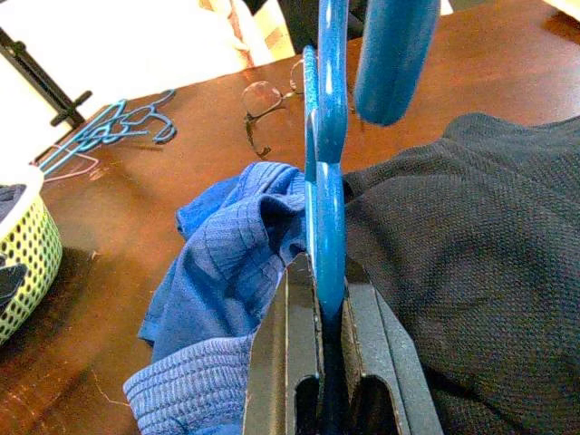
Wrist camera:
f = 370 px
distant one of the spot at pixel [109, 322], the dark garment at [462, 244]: the spot at pixel [109, 322]
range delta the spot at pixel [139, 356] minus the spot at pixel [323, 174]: 8.4 inches
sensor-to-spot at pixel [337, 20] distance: 3.1 inches
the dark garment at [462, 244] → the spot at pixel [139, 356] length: 10.8 inches
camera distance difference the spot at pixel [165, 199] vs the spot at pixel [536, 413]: 15.0 inches
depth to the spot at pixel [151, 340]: 11.1 inches
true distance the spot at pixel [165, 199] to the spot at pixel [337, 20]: 16.3 inches
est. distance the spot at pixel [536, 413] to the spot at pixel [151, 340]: 10.3 inches
